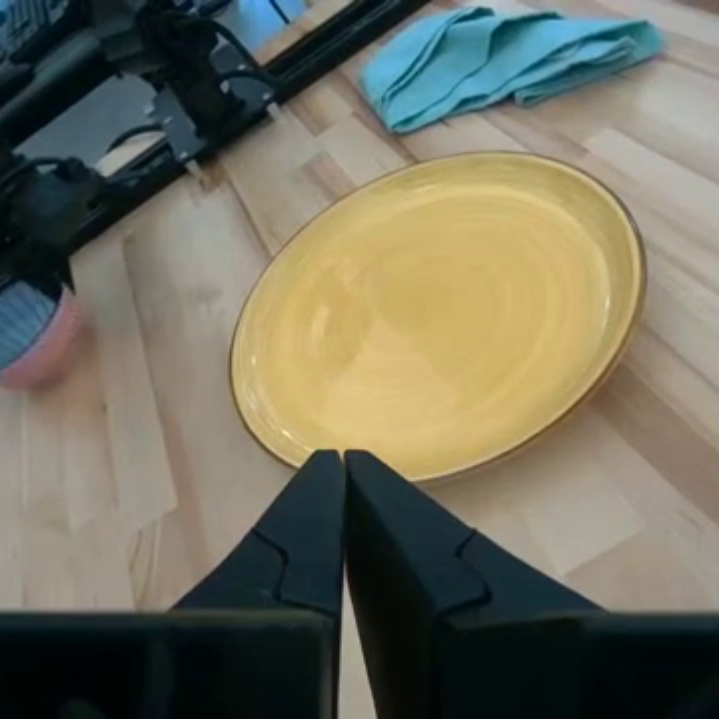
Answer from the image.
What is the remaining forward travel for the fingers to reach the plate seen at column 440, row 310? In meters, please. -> 0.310 m
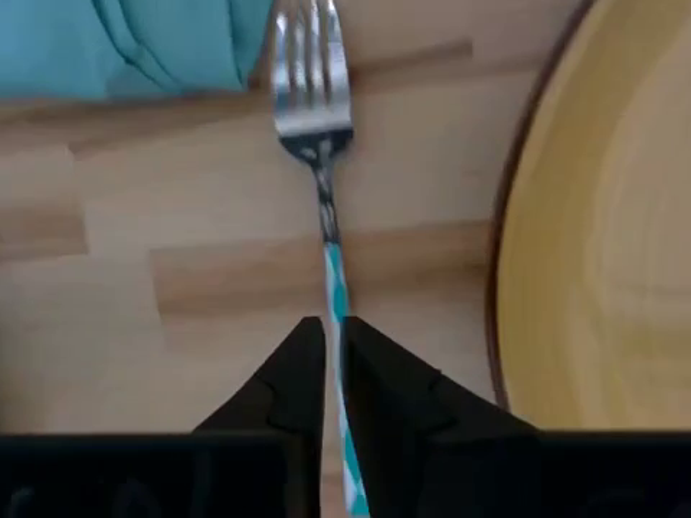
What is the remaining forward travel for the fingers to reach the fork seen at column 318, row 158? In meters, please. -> 0.065 m
